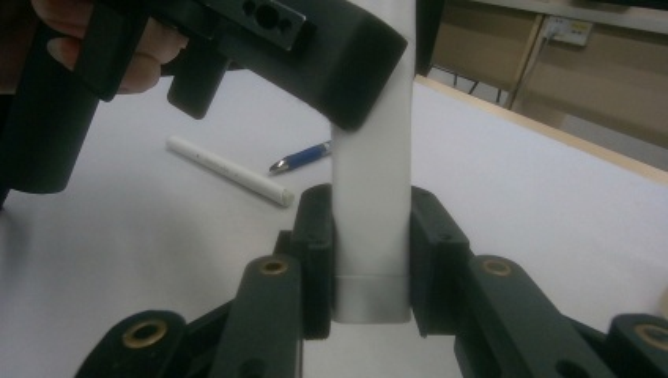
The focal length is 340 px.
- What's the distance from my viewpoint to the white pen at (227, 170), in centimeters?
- 28.0 cm
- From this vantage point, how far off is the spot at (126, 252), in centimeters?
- 20.8 cm
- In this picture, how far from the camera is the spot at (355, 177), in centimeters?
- 7.4 cm
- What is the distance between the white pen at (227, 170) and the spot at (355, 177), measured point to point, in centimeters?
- 22.6 cm
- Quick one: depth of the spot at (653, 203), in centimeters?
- 29.4 cm
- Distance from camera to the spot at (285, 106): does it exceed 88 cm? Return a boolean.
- false
